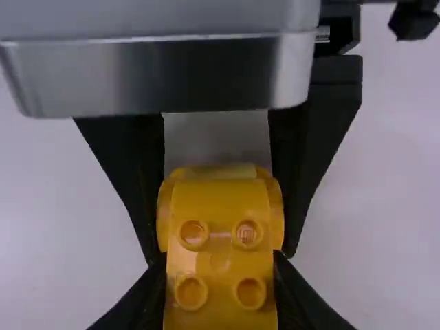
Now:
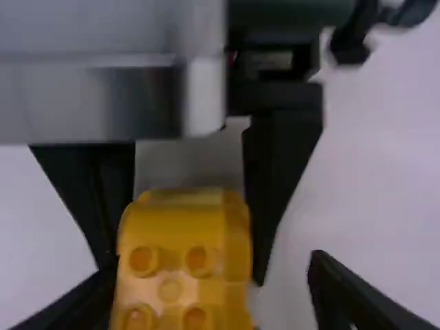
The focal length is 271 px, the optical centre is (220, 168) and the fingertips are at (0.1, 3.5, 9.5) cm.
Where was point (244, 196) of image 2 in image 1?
[272, 172]
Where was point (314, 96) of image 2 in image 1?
[355, 70]
